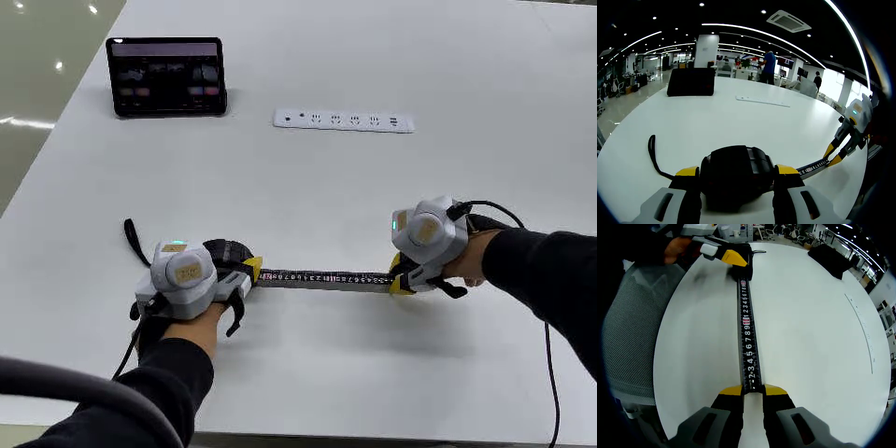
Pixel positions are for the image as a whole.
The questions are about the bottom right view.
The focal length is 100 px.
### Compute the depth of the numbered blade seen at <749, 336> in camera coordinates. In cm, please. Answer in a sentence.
Along the camera's viewing axis, the numbered blade seen at <749, 336> is 13.8 cm out.

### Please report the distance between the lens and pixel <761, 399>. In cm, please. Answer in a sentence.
From the lens, pixel <761, 399> is about 11.5 cm away.

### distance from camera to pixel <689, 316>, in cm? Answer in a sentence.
Pixel <689, 316> sits 17.0 cm from the camera.

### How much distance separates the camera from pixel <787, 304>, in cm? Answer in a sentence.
Looking through the camera, pixel <787, 304> is about 17.3 cm away.

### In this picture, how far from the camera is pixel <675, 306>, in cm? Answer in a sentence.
The camera is separated from pixel <675, 306> by 18.7 cm.

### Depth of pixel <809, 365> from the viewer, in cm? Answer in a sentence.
The distance from the camera to pixel <809, 365> is 13.0 cm.

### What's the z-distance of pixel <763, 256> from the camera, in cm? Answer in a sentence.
The depth at pixel <763, 256> is 26.1 cm.

